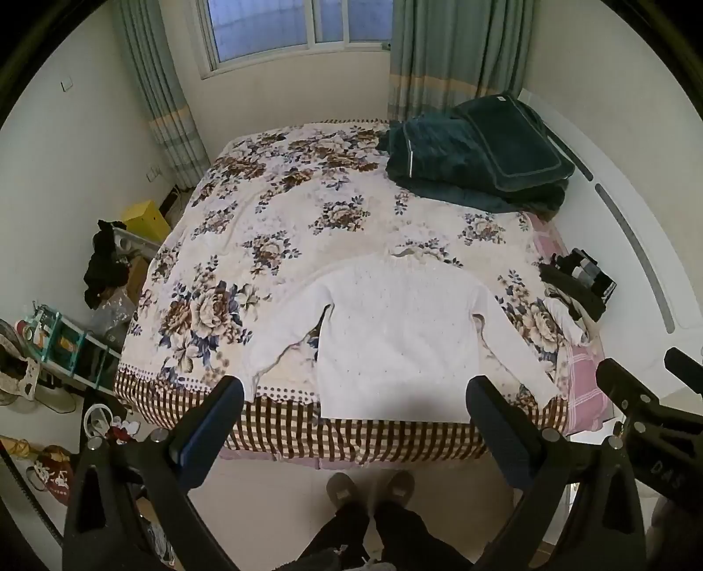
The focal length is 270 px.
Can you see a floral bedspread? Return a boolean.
True

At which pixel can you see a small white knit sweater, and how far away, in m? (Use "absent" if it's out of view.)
396,334, 0.75 m

